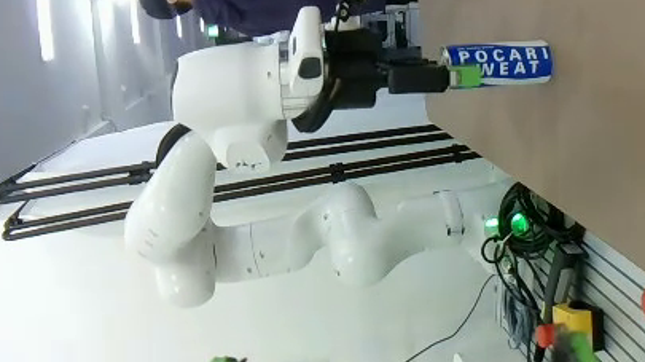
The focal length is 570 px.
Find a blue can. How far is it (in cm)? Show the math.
Pixel: (519, 62)
Endpoints: (497, 43), (497, 85)
Span in pixels = 85 - 43 = 42 px
True span: about 5.0 cm
Distance = focal length * true span / span in pixels = 570 * 5.0 / 42 = 67.9 cm
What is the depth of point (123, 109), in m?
4.141
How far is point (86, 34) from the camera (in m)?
3.453
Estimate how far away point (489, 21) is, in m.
0.832
